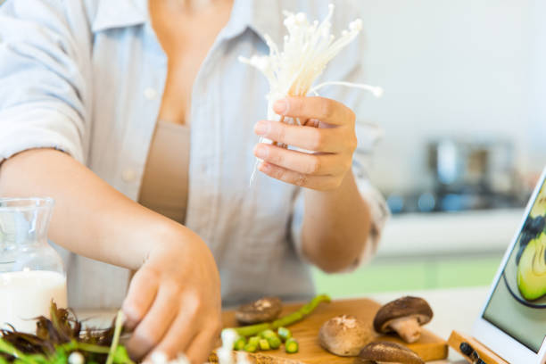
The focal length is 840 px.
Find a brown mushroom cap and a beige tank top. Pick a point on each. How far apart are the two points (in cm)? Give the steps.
Brown mushroom cap: at (402, 311), depth ≈ 72.0 cm
Beige tank top: at (167, 171), depth ≈ 88.7 cm
Difference in the image plane ≈ 25.6 cm
Depth difference = 88.7 - 72.0 = 16.7 cm
Total distance = sqrt(difference in the image plane^2 + depth difference^2) = sqrt(25.6^2 + 16.7^2) = 30.6 cm
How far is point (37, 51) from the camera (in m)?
0.800
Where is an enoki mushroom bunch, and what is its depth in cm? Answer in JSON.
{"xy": [303, 59], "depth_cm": 64.9}
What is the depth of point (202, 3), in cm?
93.6
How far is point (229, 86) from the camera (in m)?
0.904
